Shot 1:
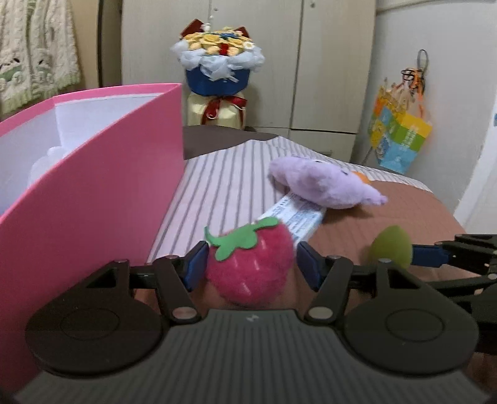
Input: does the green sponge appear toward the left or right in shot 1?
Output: right
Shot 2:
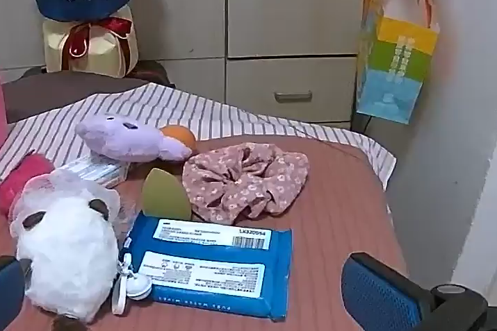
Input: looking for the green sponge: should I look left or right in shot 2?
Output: left
